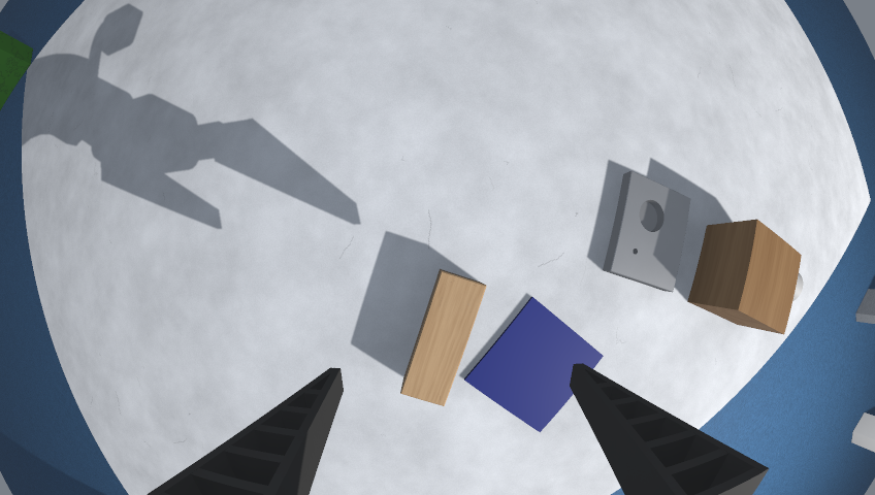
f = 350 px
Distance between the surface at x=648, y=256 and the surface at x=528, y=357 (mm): 114
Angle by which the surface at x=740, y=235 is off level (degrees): 90
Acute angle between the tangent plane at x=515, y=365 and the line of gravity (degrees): 90
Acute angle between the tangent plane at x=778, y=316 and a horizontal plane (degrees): 0
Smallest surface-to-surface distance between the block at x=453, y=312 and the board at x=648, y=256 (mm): 91
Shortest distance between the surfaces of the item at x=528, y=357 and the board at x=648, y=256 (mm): 47
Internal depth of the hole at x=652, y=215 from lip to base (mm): 9
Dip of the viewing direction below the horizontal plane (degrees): 88
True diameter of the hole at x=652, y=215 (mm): 24
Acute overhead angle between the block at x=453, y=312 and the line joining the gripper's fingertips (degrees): 72
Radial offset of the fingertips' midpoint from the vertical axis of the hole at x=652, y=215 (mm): 170
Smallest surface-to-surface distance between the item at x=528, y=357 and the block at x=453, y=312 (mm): 12
